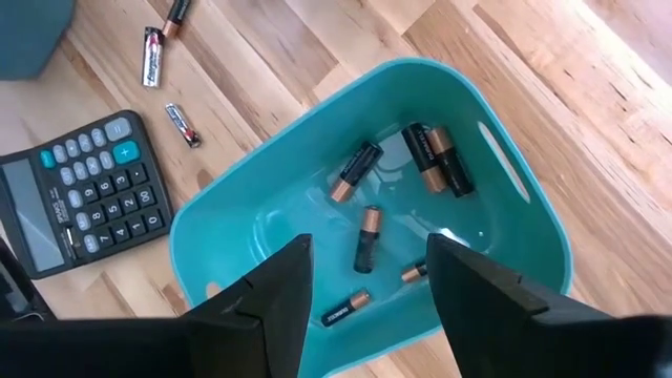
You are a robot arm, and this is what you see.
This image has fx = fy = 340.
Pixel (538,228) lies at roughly 17 cm from the camera.
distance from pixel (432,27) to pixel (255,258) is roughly 22 cm
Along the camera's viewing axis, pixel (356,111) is 20 cm out.
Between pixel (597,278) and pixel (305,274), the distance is 23 cm.
